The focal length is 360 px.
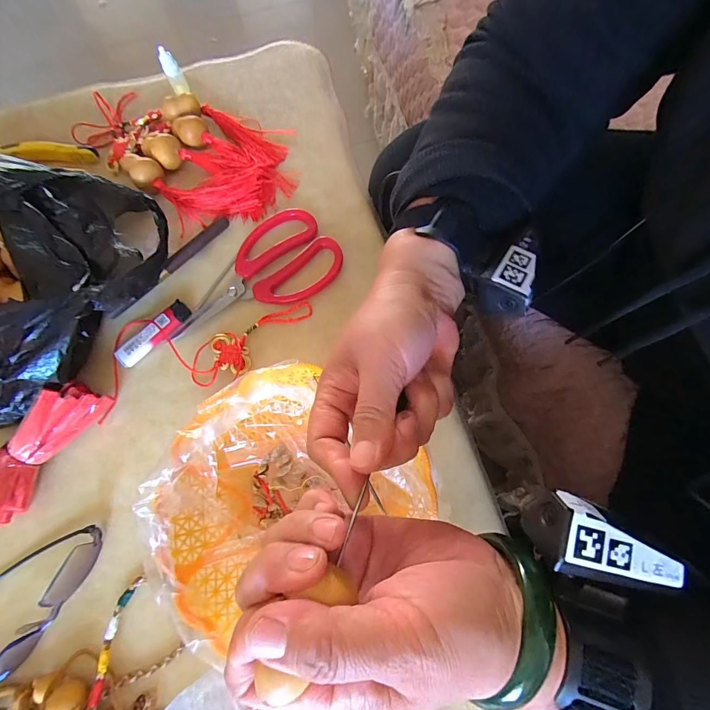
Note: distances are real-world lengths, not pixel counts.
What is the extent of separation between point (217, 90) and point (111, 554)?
51.8cm

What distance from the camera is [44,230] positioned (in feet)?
1.115

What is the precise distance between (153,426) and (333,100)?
42.2 centimetres

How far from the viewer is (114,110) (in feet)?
1.465

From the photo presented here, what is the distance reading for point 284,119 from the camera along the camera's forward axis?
1.412ft

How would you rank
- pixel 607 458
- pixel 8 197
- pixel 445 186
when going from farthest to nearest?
1. pixel 607 458
2. pixel 8 197
3. pixel 445 186

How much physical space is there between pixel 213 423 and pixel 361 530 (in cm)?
15.4

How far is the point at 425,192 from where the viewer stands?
9.74 inches

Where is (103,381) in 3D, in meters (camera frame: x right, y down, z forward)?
(-0.247, 0.026, 0.354)

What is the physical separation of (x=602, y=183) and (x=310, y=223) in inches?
11.00

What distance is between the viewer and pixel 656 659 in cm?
16.1

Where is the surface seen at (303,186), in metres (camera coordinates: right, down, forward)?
(-0.059, -0.191, 0.409)

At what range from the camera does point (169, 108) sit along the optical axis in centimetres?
41.2

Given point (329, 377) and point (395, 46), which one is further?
point (395, 46)

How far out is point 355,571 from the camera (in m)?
0.176

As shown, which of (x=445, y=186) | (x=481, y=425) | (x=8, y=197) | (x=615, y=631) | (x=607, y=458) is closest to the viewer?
(x=615, y=631)

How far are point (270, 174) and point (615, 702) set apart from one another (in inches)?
18.80

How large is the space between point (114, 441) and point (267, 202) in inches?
11.32

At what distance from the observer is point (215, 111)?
422mm

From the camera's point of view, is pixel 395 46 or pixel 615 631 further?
pixel 395 46

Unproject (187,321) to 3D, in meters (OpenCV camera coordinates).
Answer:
(-0.168, -0.033, 0.361)

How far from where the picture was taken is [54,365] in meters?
0.299

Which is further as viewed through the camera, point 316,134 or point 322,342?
point 316,134
